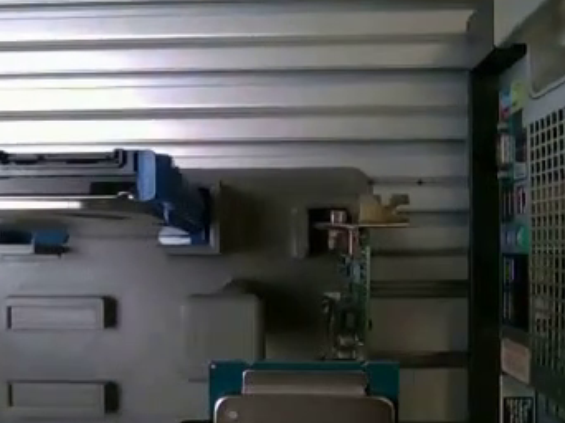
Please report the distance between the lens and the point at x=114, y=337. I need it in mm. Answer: 353 millimeters.
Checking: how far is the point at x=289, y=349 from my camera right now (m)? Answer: 0.352 meters.
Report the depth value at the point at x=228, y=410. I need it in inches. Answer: 5.3 inches.
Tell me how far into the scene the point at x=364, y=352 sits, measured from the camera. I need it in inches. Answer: 11.1 inches.
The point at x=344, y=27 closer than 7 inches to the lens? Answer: No.
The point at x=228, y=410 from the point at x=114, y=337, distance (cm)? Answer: 23.6 centimeters.
